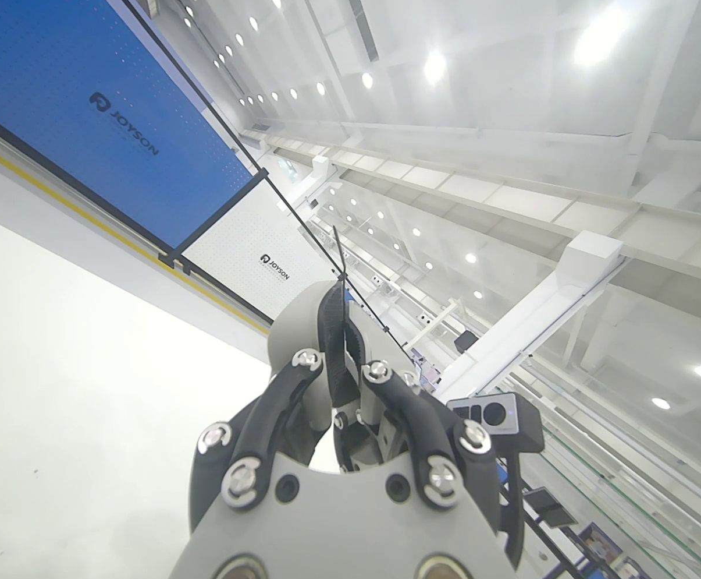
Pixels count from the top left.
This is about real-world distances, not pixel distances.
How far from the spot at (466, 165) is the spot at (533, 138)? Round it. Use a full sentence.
The Euclidean distance from the spot at (533, 138) to the spot at (466, 165) measures 3 feet.
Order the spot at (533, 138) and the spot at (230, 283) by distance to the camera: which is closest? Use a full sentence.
Of the spot at (533, 138) and the spot at (230, 283), the shallower in depth is the spot at (230, 283).
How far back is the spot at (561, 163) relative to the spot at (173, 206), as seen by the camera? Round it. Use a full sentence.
Along the depth axis, the spot at (561, 163) lies beyond the spot at (173, 206) by 4 feet.
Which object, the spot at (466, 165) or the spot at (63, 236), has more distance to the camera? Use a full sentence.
For the spot at (466, 165) versus the spot at (63, 236), the deeper object is the spot at (466, 165).
